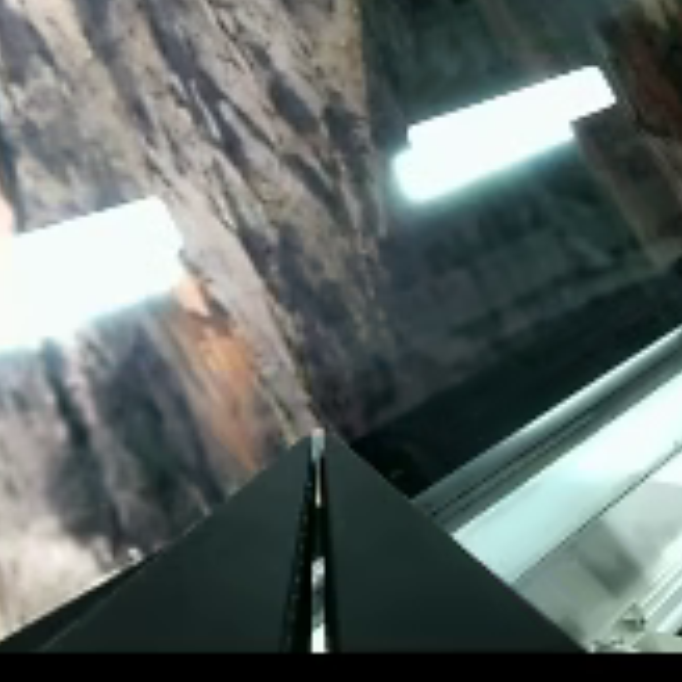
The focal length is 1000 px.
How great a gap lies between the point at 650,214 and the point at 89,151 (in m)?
0.410

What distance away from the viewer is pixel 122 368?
467 mm

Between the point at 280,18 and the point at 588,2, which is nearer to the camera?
the point at 280,18

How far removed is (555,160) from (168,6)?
27.9cm

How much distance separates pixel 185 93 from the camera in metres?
0.525

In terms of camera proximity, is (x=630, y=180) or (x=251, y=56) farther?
(x=630, y=180)

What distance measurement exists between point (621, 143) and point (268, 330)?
337 mm

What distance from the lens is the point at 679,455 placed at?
0.644 m

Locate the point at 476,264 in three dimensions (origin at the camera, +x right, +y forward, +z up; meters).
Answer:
(0.082, 0.608, 0.047)

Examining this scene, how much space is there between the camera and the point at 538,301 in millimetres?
630

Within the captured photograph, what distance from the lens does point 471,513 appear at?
54.4 cm

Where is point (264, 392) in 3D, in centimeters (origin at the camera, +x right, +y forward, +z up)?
(-3.9, 50.4, -2.6)

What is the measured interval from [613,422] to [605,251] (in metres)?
0.124

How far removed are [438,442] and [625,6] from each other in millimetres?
402

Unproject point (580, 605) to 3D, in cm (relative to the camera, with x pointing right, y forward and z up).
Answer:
(13.3, 56.3, -14.7)

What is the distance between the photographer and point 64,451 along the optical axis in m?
0.444

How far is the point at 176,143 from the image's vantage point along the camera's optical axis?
0.514 metres

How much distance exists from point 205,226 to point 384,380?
0.422 feet

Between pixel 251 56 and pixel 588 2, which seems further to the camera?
pixel 588 2

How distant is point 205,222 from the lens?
511mm

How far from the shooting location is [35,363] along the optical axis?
0.446 meters
